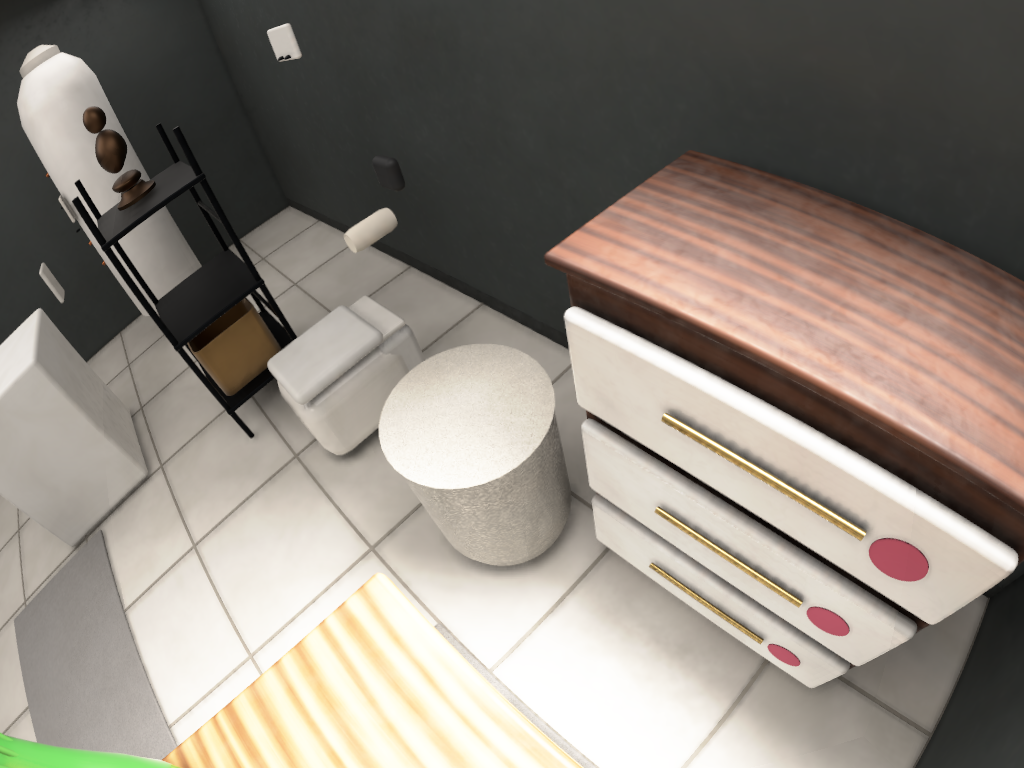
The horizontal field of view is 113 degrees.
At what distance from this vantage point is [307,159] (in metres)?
2.879

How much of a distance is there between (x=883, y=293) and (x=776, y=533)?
467mm

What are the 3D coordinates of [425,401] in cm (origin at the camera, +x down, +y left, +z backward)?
(4.5, 22.4, -133.8)

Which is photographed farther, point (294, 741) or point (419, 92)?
point (419, 92)

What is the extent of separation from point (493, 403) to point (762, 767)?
4.040ft

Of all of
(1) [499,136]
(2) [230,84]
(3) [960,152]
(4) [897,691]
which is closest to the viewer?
(3) [960,152]

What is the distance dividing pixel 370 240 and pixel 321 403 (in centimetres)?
69.6

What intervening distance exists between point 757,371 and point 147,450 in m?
2.777

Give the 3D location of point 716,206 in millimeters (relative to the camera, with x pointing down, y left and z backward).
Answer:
(-311, -358, -829)

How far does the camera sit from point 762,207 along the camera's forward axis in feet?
2.649

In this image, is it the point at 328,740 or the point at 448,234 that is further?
the point at 448,234

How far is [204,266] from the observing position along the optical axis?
6.896 feet

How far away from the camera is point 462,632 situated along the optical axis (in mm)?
1446

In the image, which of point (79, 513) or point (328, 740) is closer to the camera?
point (328, 740)

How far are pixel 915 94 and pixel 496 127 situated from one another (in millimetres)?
1224

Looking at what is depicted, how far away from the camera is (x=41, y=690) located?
1.369 meters

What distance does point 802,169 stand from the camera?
2.980ft

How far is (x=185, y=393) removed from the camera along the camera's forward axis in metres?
2.483

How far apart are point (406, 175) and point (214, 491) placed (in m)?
1.629

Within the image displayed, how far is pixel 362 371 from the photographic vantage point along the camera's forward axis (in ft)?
5.991

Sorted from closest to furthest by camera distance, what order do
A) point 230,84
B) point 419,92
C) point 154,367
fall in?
point 419,92, point 154,367, point 230,84

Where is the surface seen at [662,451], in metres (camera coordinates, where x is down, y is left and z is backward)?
(0.119, -0.264, -0.885)

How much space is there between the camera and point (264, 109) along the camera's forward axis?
286.3 centimetres
